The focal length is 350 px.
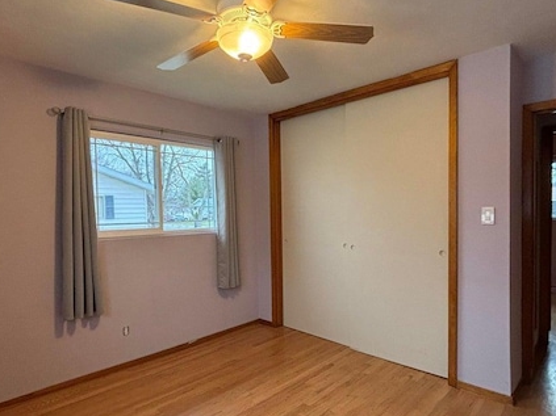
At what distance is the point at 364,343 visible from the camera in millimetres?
3213

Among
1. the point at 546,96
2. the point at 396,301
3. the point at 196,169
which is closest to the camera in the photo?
the point at 546,96

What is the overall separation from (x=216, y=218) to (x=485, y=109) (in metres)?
2.58

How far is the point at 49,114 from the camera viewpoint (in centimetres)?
266

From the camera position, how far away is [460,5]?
1877 mm

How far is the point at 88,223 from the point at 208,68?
1500mm

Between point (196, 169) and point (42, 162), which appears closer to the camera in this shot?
point (42, 162)

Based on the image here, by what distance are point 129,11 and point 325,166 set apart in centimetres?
216

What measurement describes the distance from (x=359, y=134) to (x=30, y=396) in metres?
3.32

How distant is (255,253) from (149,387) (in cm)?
187

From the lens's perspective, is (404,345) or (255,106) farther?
(255,106)

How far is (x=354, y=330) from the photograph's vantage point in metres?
3.30

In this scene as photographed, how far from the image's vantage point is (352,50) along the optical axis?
238cm

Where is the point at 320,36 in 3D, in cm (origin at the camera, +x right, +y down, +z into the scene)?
(20, -81, 170)

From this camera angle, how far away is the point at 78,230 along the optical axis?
8.71 ft

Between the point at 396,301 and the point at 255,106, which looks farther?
the point at 255,106

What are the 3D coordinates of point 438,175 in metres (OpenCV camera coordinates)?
(1.23, -0.25, 2.72)

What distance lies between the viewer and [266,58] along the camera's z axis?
6.26 feet

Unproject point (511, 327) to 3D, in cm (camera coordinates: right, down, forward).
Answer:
(160, 82, 238)

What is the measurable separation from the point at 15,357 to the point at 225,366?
1532 mm

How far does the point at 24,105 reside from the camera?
2.55 m

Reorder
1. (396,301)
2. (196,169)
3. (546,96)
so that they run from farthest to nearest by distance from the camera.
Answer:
(196,169), (396,301), (546,96)

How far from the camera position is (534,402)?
91.3 inches
